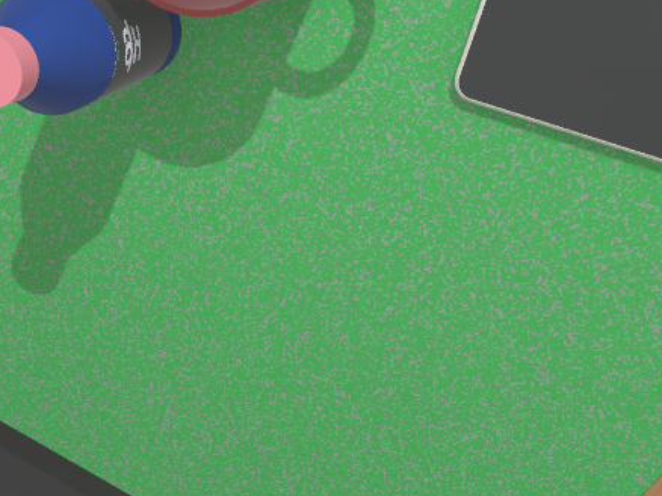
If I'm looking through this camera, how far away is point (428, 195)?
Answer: 17.6 inches
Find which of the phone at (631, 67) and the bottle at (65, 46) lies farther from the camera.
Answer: The phone
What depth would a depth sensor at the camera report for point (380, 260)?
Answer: 18.3 inches
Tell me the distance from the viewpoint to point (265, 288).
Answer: 19.1 inches
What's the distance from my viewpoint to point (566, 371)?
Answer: 18.6 inches
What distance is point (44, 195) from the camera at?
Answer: 19.2 inches
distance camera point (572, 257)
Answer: 17.6 inches
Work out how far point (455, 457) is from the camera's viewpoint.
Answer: 19.9 inches
